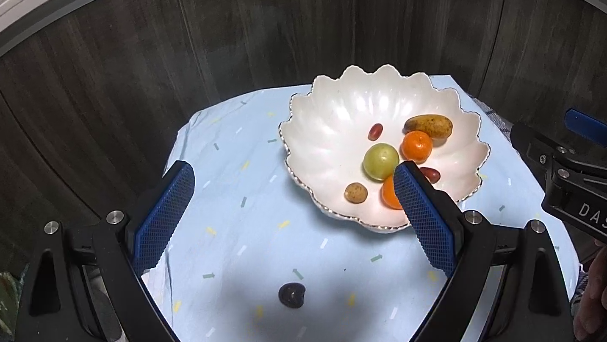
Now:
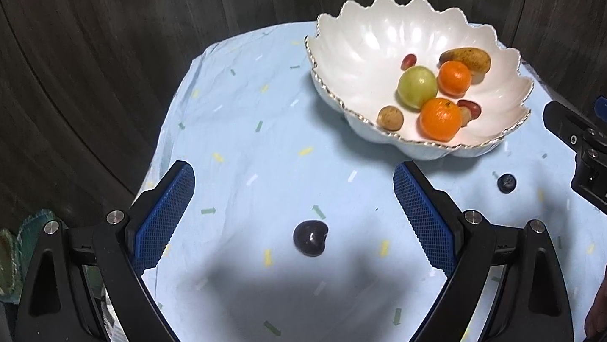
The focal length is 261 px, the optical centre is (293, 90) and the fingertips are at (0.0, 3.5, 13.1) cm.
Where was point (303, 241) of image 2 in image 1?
[286, 299]
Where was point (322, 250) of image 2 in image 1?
[301, 304]
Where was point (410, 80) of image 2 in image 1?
[373, 158]
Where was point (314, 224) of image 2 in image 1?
[293, 286]
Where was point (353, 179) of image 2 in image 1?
[324, 246]
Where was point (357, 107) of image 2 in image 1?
[326, 186]
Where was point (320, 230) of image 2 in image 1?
[299, 290]
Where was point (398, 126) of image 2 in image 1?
[363, 200]
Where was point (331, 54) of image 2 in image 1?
[303, 131]
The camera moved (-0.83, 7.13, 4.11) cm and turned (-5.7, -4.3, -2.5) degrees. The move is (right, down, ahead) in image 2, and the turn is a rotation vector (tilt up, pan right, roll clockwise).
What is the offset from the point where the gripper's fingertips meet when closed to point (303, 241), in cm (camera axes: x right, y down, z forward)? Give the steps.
Match in image 1: (286, 299)
Lens distortion: too large to triangulate
Estimated depth ≈ 17.8 cm
Right of the camera ≈ 0.7 cm
Down from the camera ≈ 11.7 cm
From the fingertips = (right, down, depth) − fingertips = (0.7, 11.7, 17.8) − (0.0, 3.5, 13.1) = (0.7, 8.2, 4.7) cm
Is that point where the fingertips would close? no
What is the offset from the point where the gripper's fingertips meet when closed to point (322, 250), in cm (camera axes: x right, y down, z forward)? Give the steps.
Match in image 1: (301, 304)
Lens distortion: too large to triangulate
Estimated depth ≈ 17.6 cm
Right of the camera ≈ 2.2 cm
Down from the camera ≈ 12.6 cm
From the fingertips = (right, down, depth) − fingertips = (2.2, 12.6, 17.6) − (0.0, 3.5, 13.1) = (2.2, 9.1, 4.5) cm
Is that point where the fingertips would close? no
